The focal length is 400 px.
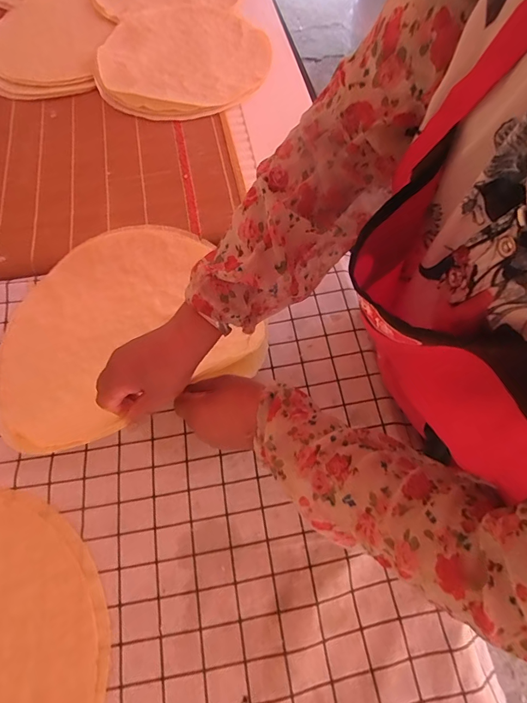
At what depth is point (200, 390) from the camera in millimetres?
403

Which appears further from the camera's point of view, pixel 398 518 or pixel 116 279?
pixel 116 279

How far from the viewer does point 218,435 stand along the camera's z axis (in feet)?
1.28

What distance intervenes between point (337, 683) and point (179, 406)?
317mm

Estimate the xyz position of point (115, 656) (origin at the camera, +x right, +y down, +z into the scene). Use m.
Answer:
(-0.153, 0.311, 0.426)

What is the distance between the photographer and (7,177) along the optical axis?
2.208 ft

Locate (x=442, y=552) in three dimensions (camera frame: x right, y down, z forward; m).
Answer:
(0.116, 0.129, 0.272)

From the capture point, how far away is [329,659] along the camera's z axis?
16.82 inches

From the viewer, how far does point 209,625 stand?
1.431 ft

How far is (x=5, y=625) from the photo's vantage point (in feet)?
1.42

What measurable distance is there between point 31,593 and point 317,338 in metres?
0.45

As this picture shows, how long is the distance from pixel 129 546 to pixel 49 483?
0.416 ft

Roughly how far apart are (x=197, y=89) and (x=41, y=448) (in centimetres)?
72.4

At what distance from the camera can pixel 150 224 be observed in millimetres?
620

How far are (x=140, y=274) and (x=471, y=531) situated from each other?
0.52m

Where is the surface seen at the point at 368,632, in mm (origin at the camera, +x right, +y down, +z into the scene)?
(108, 290, 439)

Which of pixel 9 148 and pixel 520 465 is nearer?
pixel 520 465

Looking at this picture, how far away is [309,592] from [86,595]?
24.2 cm

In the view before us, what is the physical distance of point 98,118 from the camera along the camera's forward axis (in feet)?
2.41

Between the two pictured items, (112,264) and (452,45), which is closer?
(452,45)

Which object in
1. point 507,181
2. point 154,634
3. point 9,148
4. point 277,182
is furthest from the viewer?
point 9,148

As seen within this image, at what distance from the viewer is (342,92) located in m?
0.29

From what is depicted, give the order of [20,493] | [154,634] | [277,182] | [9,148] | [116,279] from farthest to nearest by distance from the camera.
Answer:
1. [9,148]
2. [116,279]
3. [20,493]
4. [154,634]
5. [277,182]
